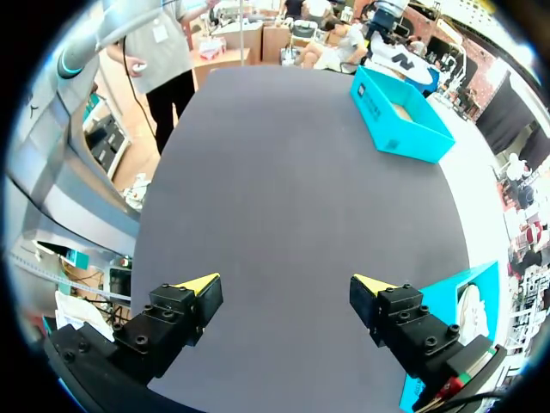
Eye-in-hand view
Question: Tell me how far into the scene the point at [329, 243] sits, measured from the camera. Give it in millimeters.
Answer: The point at [329, 243] sits about 358 millimeters away.

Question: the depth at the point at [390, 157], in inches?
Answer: I'd say 19 inches.

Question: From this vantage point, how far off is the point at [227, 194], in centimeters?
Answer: Close to 39 centimeters.

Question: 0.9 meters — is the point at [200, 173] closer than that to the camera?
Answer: Yes.

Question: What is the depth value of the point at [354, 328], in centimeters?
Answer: 29 centimeters.

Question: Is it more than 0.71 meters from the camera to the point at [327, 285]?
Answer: No.

